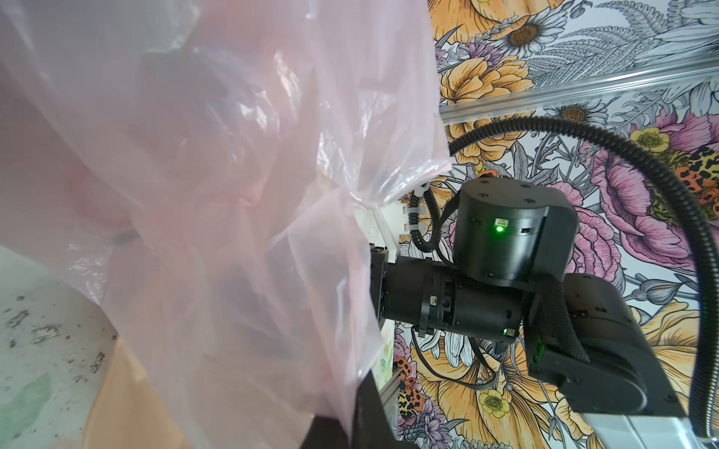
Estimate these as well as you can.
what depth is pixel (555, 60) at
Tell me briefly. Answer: Somewhere near 0.577 m.
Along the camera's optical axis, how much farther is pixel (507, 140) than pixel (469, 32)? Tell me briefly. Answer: It's 0.193 m deeper.
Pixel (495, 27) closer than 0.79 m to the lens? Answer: Yes
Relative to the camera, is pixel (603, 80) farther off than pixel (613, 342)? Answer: Yes
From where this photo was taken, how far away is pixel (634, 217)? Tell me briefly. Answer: Roughly 0.567 m.
